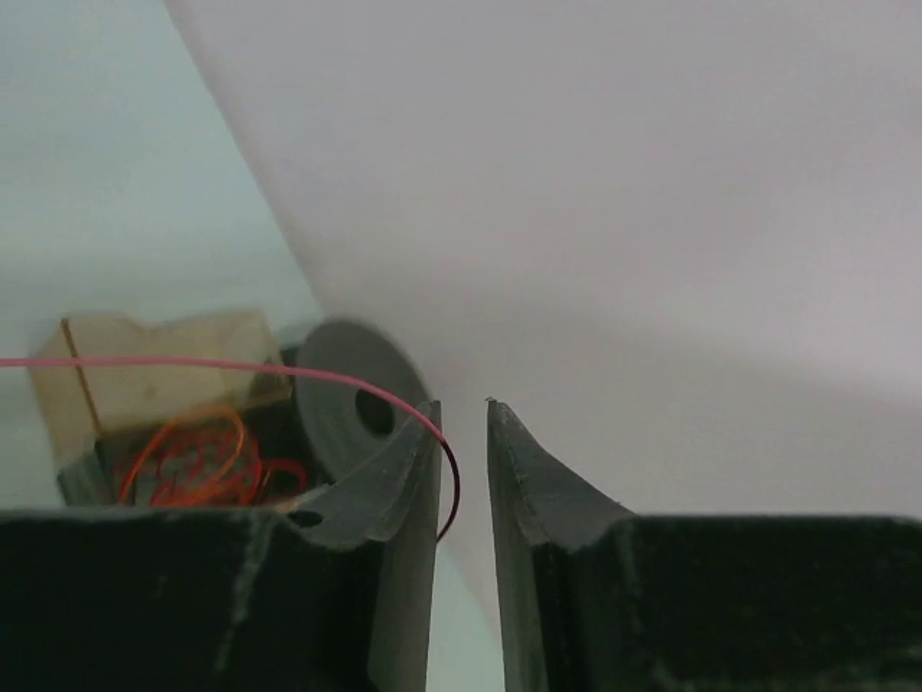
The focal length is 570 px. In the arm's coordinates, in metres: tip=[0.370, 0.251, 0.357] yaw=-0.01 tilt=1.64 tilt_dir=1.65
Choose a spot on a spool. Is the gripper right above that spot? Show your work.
Spool: at (347, 424)
Spot straight below the gripper: left of the picture
Offset right in the picture ≈ 0.161 m
Offset up in the picture ≈ 0.227 m
Picture right, in the arm's axes = (cos(yaw), sin(yaw)) = (cos(-0.01), sin(-0.01)) = (1.000, -0.010)
Picture up, in the arm's axes = (-sin(yaw), cos(yaw)) = (0.010, 1.000)
Move = offset right × picture right + offset up × picture up = 0.161 × (1.000, -0.010) + 0.227 × (0.010, 1.000) = (0.163, 0.225) m
New position = tip + move = (0.370, 0.251) + (0.163, 0.225) = (0.533, 0.476) m
Length of the move = √(0.163² + 0.225²) = 0.278 m
Lined up (within 0.02 m)? 0.278 ≥ 0.02, so no
